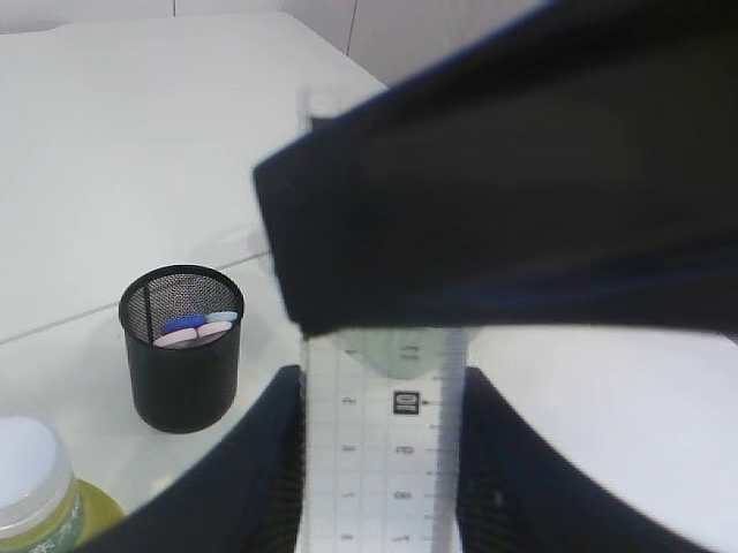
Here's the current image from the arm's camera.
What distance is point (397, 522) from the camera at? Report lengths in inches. It's 4.7 in away.
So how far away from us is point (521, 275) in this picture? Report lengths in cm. That's 7.6 cm.
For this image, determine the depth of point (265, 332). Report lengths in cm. I'd estimate 53.3 cm.
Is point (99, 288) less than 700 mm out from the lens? Yes
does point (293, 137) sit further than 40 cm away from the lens Yes
